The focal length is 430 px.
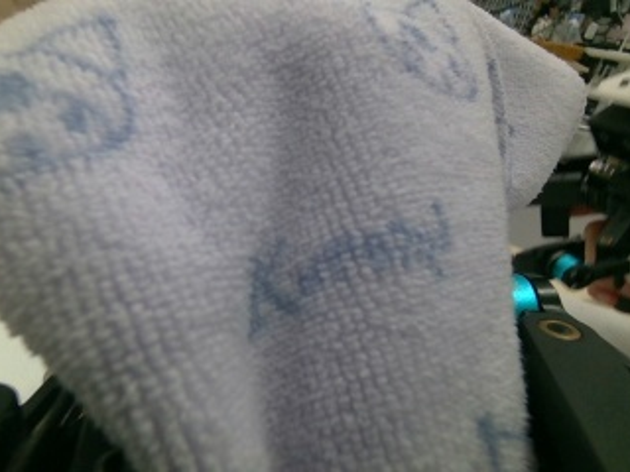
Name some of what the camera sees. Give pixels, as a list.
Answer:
- towel (262, 236)

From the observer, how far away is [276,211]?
6.5 cm

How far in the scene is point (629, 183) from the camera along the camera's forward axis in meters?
0.259

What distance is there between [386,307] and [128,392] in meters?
0.037

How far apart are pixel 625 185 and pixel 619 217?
0.021 m

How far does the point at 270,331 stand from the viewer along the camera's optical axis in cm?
6.4

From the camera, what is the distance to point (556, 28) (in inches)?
118.88

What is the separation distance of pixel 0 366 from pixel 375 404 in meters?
0.236

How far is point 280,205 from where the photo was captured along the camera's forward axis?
6.5cm

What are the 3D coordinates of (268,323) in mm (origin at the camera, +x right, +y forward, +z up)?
(-7, 64, -13)

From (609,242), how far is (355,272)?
24.0 centimetres

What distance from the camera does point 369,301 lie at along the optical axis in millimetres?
63

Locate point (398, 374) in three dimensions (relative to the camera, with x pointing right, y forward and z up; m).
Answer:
(0.012, 0.063, -0.020)

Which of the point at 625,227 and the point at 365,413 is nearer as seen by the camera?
the point at 365,413

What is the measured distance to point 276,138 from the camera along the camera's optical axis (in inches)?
2.58

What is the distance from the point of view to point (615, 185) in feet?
0.867
